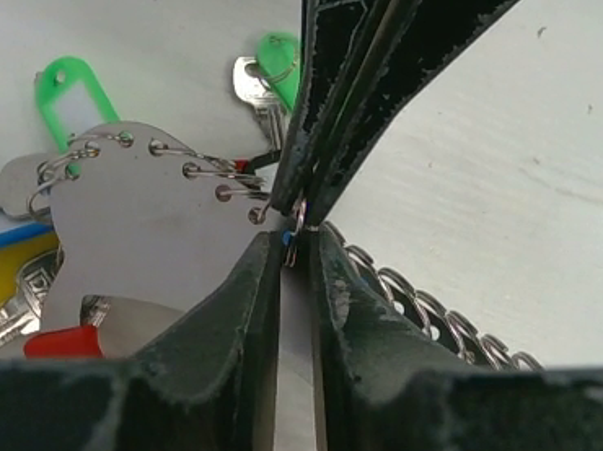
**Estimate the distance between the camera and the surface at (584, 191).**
24.5 cm

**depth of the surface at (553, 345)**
22.2 cm

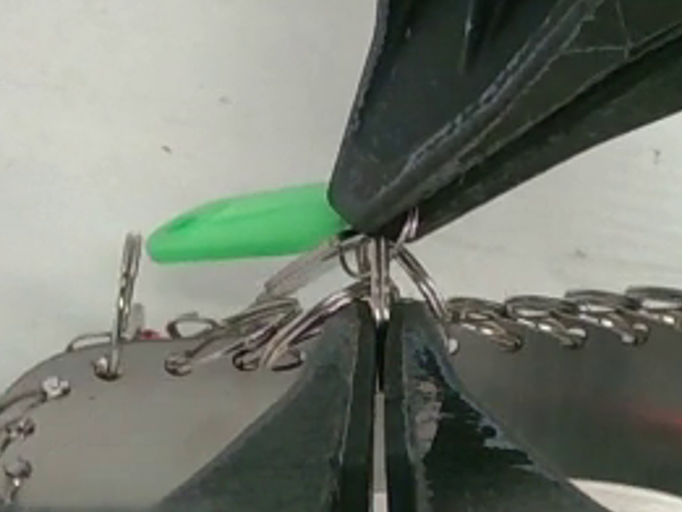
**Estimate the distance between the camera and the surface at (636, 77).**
11.9 cm

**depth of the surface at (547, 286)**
25.2 cm

